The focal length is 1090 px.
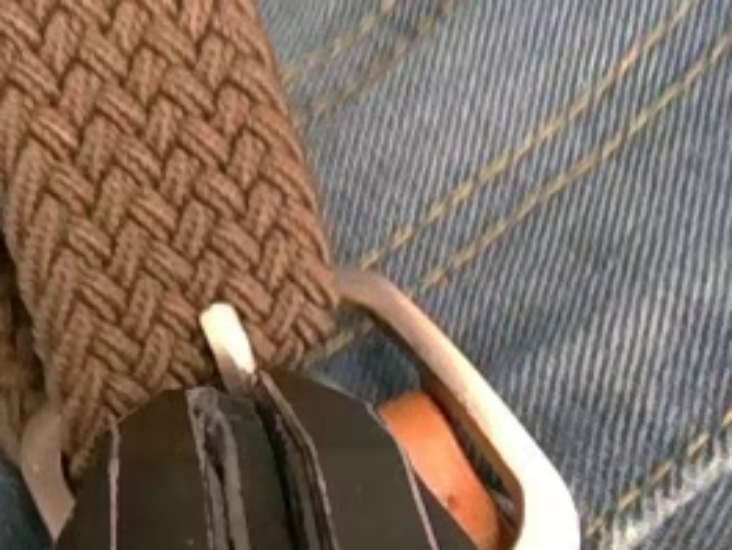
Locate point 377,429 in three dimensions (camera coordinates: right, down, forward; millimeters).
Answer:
(1, 12, 82)

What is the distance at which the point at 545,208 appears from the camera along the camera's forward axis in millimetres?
119

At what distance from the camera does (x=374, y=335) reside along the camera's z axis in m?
0.108

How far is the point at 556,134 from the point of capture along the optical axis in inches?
4.83

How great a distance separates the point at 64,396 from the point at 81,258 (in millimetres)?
13

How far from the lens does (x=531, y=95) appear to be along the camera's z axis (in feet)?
0.408

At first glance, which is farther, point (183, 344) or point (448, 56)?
point (448, 56)

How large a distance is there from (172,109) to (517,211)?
0.040 m

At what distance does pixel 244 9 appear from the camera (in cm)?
10.2

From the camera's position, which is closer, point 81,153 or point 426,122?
point 81,153

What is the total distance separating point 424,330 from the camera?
103mm

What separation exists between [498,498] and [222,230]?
0.034 meters

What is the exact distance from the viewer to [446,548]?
6.8cm

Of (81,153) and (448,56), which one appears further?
(448,56)

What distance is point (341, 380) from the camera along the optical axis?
0.106 meters

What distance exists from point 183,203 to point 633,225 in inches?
1.88

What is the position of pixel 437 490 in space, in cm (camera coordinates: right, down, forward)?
(0.6, 1.8, 9.3)

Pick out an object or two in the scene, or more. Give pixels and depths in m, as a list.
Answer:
- buckle (462, 440): 0.098 m
